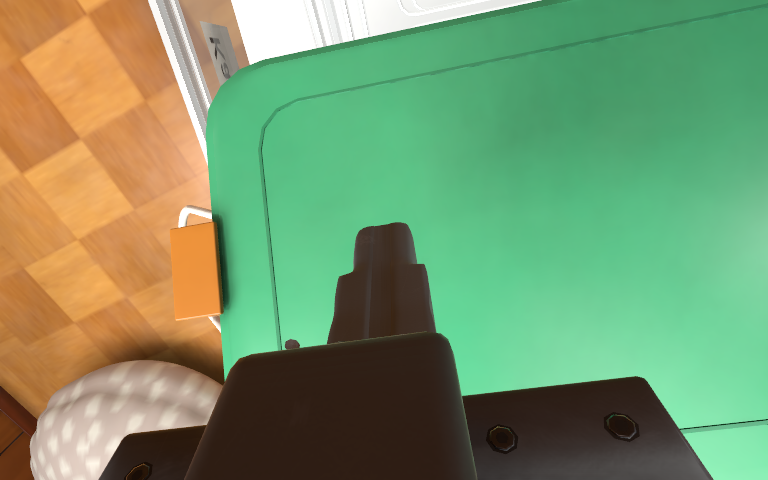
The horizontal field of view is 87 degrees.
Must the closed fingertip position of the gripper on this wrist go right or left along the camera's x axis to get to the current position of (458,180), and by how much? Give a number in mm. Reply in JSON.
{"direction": "right", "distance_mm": 37}

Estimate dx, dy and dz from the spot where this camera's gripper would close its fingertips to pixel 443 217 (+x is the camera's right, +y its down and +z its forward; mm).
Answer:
(29, -17, 51)

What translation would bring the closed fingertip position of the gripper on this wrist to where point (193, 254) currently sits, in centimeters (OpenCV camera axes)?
(-10.4, 0.2, 5.9)

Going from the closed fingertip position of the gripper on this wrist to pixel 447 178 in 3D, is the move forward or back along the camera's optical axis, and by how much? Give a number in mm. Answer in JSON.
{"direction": "forward", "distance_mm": 54}

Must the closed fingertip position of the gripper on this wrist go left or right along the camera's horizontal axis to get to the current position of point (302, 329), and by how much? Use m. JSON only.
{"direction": "left", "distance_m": 0.044}

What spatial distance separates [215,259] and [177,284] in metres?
0.02

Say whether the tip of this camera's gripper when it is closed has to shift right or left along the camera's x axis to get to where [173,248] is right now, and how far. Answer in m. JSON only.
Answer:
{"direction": "left", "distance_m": 0.116}

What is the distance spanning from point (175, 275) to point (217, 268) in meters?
0.02

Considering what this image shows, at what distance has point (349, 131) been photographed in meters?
0.22

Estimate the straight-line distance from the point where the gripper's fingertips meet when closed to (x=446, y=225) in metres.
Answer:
0.06

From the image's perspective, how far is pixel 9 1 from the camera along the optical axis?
62.3 cm

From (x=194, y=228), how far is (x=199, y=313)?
46 mm

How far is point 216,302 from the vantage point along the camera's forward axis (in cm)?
21.2

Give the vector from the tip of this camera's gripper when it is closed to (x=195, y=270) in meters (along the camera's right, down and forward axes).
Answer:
(-0.102, 0.010, 0.058)

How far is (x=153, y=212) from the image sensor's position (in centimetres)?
75.4

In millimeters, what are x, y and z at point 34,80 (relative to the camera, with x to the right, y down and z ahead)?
(-575, -263, 668)

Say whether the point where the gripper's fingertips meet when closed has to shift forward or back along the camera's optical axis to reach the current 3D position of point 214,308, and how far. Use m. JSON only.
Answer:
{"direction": "forward", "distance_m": 0.054}

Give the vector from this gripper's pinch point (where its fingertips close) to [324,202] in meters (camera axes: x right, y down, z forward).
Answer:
(-0.034, -0.026, 0.060)

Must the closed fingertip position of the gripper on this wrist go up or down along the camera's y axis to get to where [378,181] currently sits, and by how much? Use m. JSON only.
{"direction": "up", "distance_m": 0.037}

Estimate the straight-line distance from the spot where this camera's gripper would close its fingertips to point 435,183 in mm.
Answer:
70
